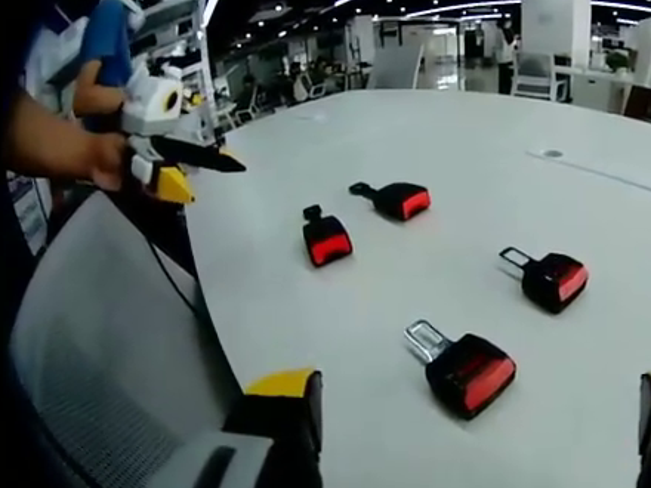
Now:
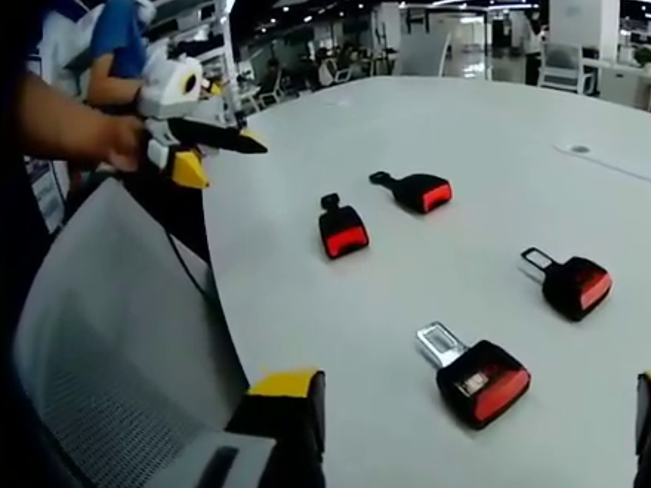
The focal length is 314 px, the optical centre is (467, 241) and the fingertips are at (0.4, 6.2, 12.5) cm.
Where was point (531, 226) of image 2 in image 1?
[508, 229]
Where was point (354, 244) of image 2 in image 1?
[338, 252]
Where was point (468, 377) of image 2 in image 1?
[456, 369]
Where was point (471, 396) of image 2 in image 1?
[461, 386]
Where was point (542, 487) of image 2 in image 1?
[535, 473]
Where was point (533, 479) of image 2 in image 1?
[525, 466]
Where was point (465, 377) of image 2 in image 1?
[453, 369]
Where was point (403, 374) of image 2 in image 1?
[393, 371]
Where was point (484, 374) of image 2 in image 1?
[471, 365]
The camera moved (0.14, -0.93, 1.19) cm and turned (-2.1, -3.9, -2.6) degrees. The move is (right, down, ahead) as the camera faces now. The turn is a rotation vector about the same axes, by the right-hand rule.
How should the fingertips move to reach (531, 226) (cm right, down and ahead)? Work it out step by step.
In image 1: (508, 229)
Lens distortion: small
With the camera's turn undone = (508, 229) rotated by (2.1, 3.9, 2.6) degrees = (531, 220)
Parallax in y = 220 - 226 = -6 px, too small to triangulate
Estimated depth ~ 35.6 cm
Right of the camera ~ 7.4 cm
Down from the camera ~ -1.6 cm
From the fingertips = (right, down, depth) - fingertips = (7.4, -1.6, 35.6) - (0.4, 6.2, 12.5) = (7.0, -7.8, 23.1) cm
Between the fingers? no
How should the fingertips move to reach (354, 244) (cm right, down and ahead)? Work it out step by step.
In image 1: (338, 252)
Lens distortion: small
With the camera's turn undone = (338, 252) rotated by (2.1, 3.9, 2.6) degrees = (362, 235)
Parallax in y = 235 - 244 = -9 px, too small to triangulate
Estimated depth ~ 32.3 cm
Right of the camera ~ -12.2 cm
Down from the camera ~ 0.4 cm
From the fingertips = (right, down, depth) - fingertips = (-12.2, 0.4, 32.3) - (0.4, 6.2, 12.5) = (-12.6, -5.8, 19.8) cm
Between the fingers? no
